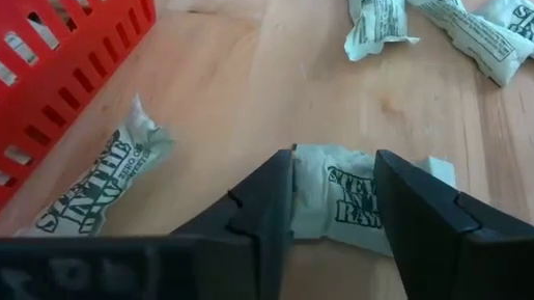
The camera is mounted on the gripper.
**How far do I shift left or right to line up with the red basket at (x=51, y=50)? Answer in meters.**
Approximately 0.080 m to the left.

